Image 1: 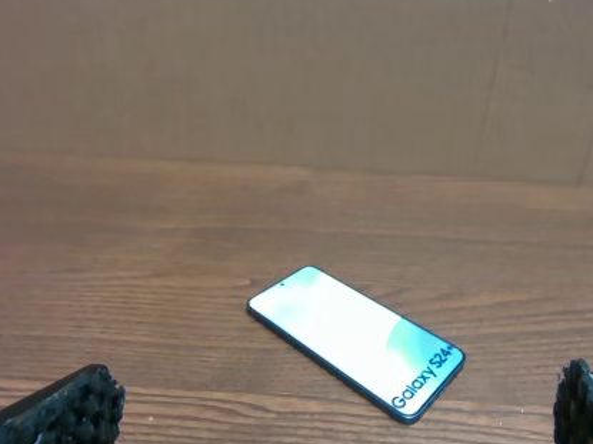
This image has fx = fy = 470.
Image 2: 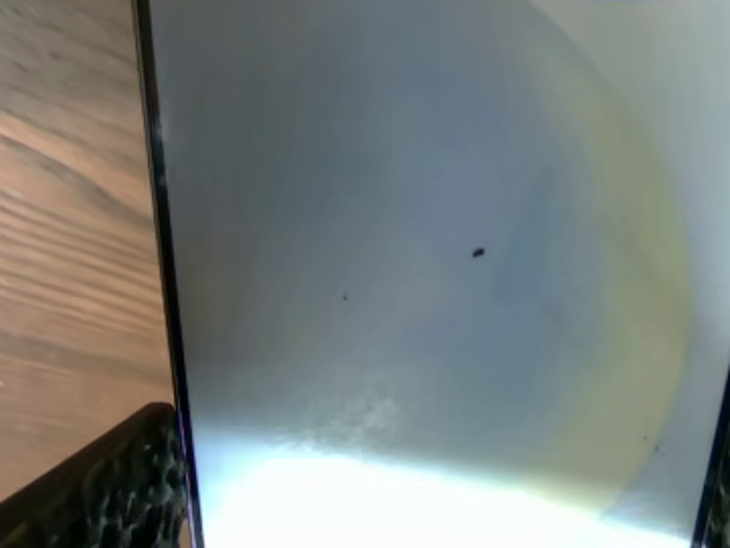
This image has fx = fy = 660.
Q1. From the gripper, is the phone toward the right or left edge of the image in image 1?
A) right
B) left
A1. A)

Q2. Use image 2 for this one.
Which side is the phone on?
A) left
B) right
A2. B)

